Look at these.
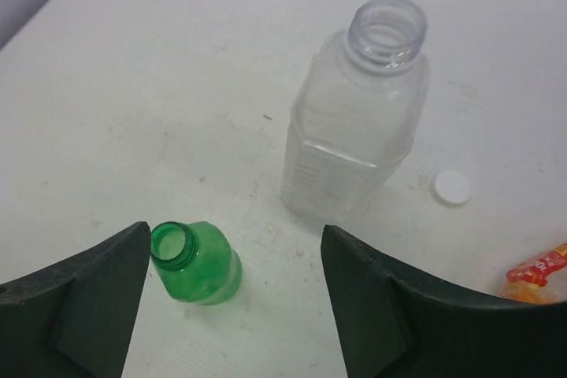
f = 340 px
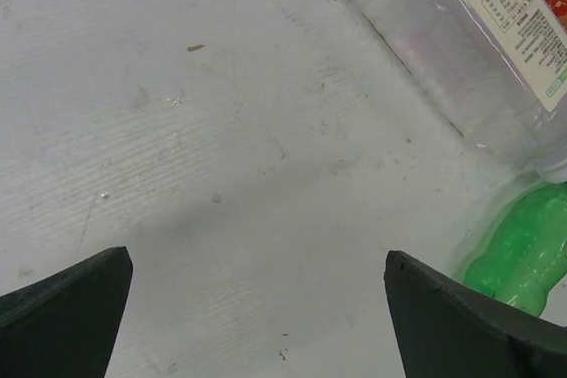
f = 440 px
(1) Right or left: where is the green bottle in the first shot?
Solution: Left.
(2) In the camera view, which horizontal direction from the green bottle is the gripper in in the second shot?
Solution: Left.
